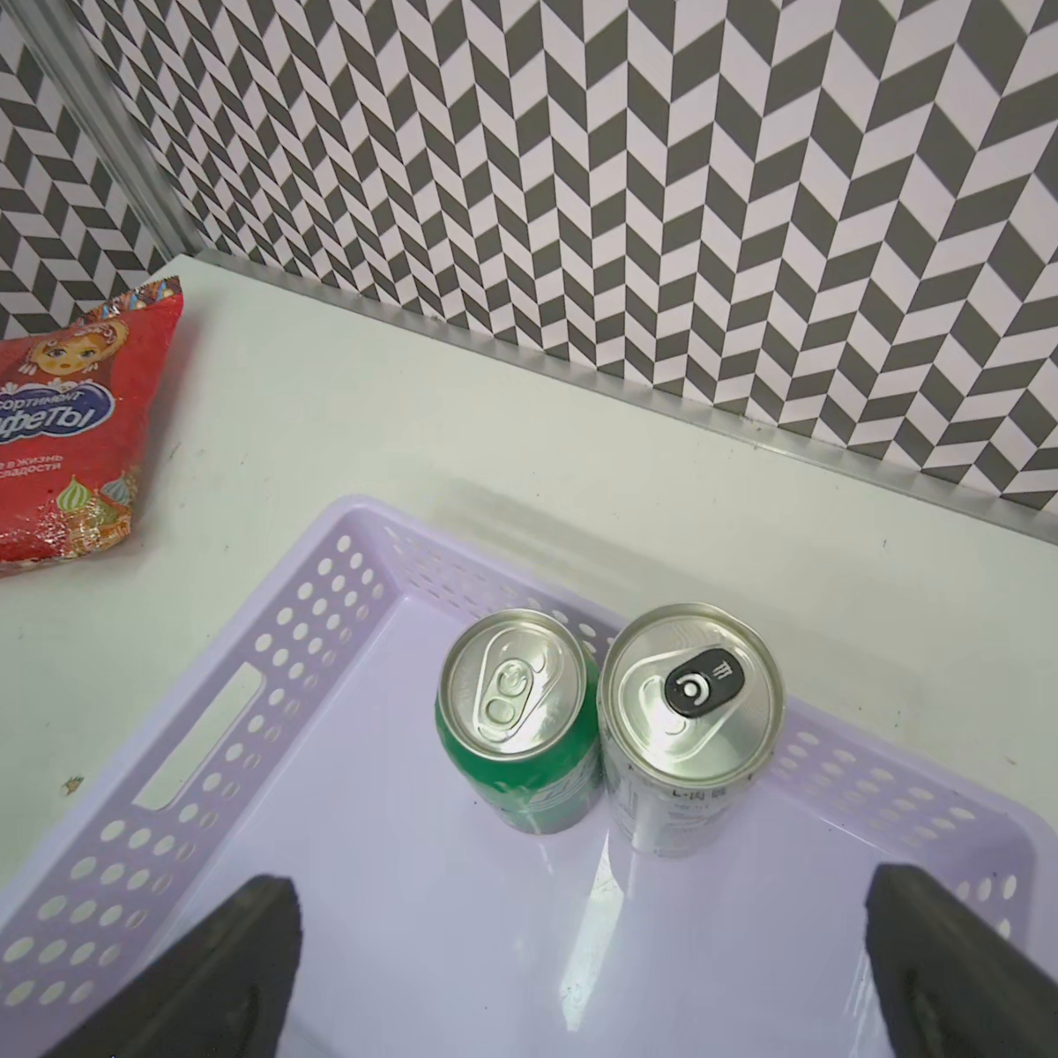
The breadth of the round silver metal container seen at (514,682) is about 52 mm.
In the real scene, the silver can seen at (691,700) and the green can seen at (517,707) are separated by 63 mm, point to point.
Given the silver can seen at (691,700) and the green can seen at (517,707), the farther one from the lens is the green can.
